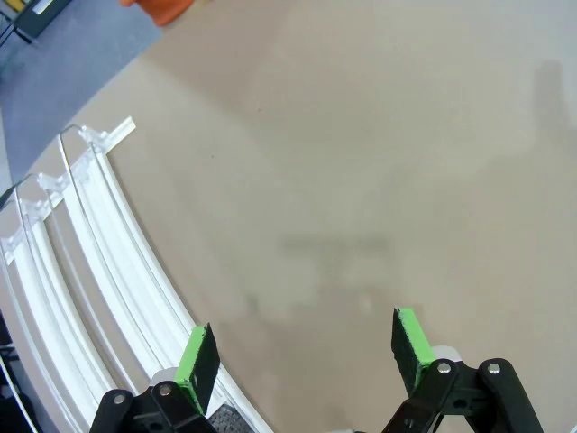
Find which of the spot at (18, 259) and the spot at (218, 400) lies farther from the camera.
=> spot at (18, 259)
What's the distance to the spot at (351, 212) from the camera position (millimeters)? Just the number.
=> 248
how far is the spot at (92, 401) from the spot at (194, 107) in real life
(Unit: millimeters) Just the number.
=> 308
Compute the depth of the spot at (194, 107) in camera coordinates. (Unit: millimeters) Just the number.
=> 278
Estimate the distance from the camera to the spot at (87, 309). (Unit: millimeters) Just the number.
=> 267
how far away is the spot at (218, 400) from the spot at (87, 309)
(Unit: millimeters) Just the number.
=> 155
Distance of the spot at (13, 196) from the lens (millimeters)? Just the number.
=> 305
